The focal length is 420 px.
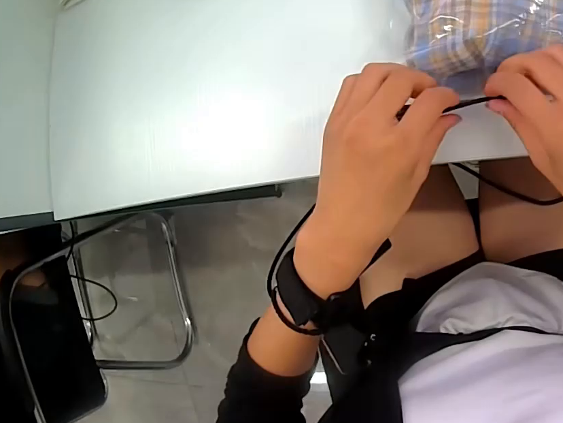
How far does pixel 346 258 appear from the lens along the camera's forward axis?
25.4cm

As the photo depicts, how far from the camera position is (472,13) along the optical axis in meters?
0.225

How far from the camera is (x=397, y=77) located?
229 millimetres

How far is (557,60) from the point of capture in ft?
0.641

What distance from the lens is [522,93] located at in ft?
0.660

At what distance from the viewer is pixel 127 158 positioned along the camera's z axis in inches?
16.60

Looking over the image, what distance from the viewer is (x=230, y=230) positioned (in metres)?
1.264

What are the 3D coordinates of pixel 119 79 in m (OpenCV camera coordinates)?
(-0.182, -0.137, 0.412)

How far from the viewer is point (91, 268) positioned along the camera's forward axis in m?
1.445

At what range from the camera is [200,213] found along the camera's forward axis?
1.236 meters

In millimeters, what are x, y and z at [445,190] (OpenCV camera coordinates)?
(214, -29, 517)

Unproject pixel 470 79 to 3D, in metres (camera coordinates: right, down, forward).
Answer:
(0.128, -0.096, 0.263)
